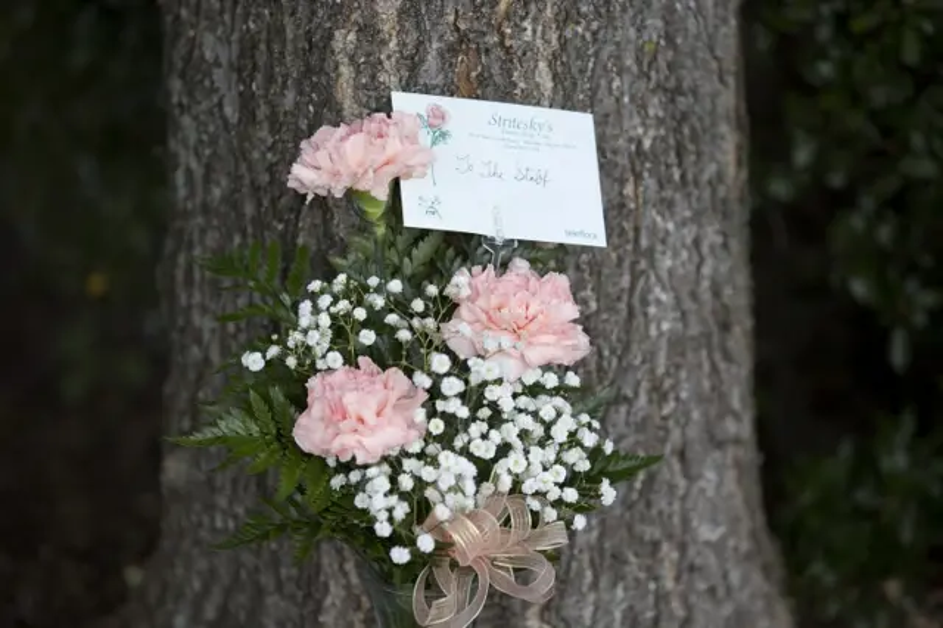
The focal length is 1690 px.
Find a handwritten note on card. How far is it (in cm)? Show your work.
Pixel: (506, 171)
Edges: (394, 108), (601, 196)
Span in the image = sqrt((601 - 394)^2 + (196 - 108)^2) = 225 px
Actual span ≈ 10.5 cm
Depth = focal length * actual span / span in the image = 1690 * 10.5 / 225 = 78.9 cm
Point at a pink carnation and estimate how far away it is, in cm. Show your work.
Pixel: (514, 319)
Edges: (450, 292), (588, 338)
Span in the image = sqrt((588 - 450)^2 + (338 - 292)^2) = 145 px
Actual span ≈ 6.2 cm
Depth = focal length * actual span / span in the image = 1690 * 6.2 / 145 = 72.3 cm
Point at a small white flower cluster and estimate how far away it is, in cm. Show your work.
Pixel: (454, 416)
Edges: (298, 307), (584, 516)
Span in the image = sqrt((584 - 298)^2 + (516 - 307)^2) = 354 px
Actual span ≈ 15.1 cm
Depth = focal length * actual span / span in the image = 1690 * 15.1 / 354 = 72.1 cm
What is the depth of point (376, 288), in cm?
75.0
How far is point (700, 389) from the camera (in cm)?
90.5
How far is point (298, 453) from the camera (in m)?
0.711
